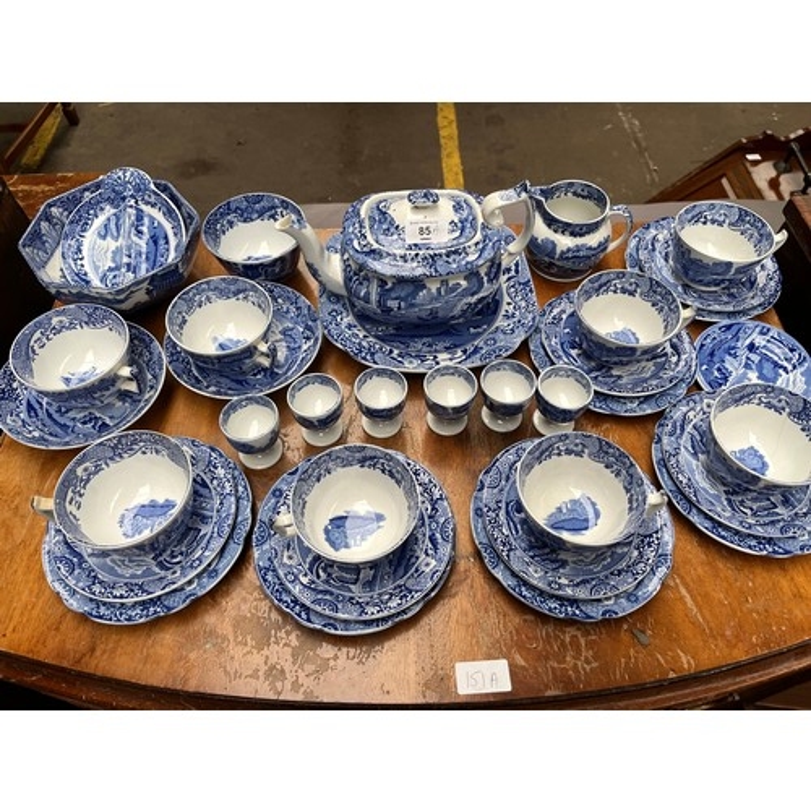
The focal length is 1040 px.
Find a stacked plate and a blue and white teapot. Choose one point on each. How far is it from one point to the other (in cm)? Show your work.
Stacked plate: at (167, 566), depth ≈ 79.5 cm
Blue and white teapot: at (419, 253), depth ≈ 87.1 cm
Gap across the image ≈ 31.6 cm
Depth gap = 87.1 - 79.5 = 7.6 cm
Total distance = sqrt(gap across the image^2 + depth gap^2) = sqrt(31.6^2 + 7.6^2) = 32.5 cm
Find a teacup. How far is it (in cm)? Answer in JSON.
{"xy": [124, 493], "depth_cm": 84.5}
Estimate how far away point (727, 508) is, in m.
0.827
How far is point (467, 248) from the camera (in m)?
0.876
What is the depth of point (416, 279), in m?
0.870
